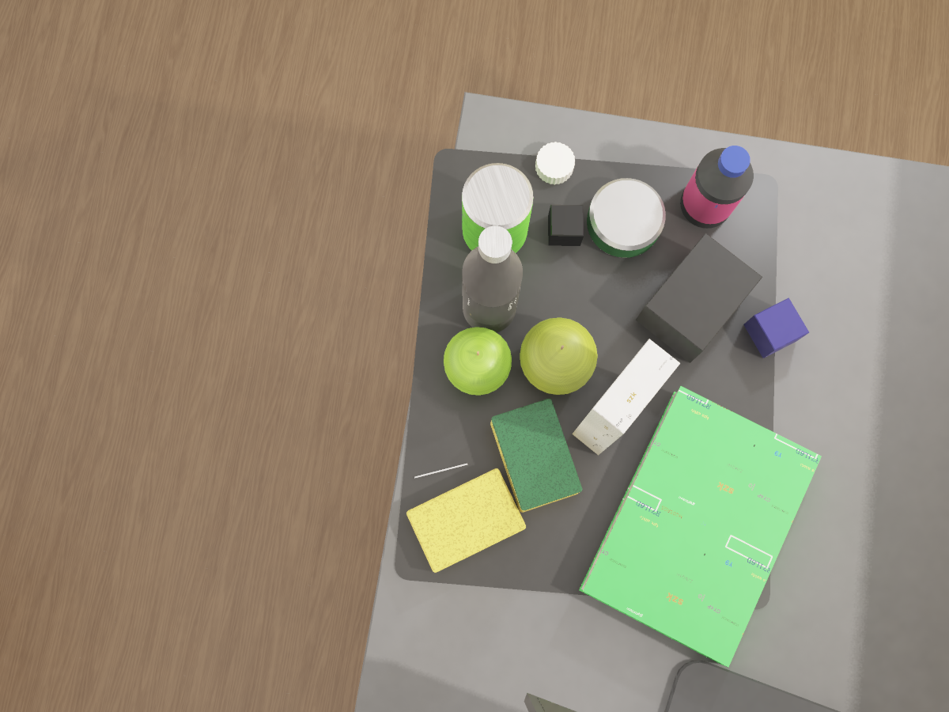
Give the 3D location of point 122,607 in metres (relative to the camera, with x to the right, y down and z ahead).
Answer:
(-0.671, 0.479, 1.891)

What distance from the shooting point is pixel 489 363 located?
1035 mm

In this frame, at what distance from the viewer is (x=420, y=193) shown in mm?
2069

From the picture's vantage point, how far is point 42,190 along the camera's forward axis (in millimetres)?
2064

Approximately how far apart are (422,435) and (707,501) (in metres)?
0.311

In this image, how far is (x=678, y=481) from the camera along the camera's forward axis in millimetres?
1042

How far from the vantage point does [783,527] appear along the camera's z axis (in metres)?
1.033

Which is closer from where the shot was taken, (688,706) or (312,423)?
(688,706)

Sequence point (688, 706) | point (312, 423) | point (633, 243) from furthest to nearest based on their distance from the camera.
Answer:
point (312, 423)
point (633, 243)
point (688, 706)

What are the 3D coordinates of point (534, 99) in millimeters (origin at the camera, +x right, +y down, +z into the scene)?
(127, -547, 2116)

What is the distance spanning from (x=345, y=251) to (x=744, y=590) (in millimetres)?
1245

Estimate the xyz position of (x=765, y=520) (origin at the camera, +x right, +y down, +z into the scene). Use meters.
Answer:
(0.303, 0.171, 1.035)

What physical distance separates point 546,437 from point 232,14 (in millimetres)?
1504

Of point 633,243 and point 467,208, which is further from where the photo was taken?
point 633,243

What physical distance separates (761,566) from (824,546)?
9.0 cm

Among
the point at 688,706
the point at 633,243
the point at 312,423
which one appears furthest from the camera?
the point at 312,423

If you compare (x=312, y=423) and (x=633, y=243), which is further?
(x=312, y=423)

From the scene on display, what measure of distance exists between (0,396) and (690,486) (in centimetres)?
149.7

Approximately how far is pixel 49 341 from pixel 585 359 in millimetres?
1369

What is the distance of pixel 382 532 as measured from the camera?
1.925 meters

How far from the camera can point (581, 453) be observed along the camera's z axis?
108.2 cm

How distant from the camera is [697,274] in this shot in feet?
3.479

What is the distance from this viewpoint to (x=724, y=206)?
3.506 ft
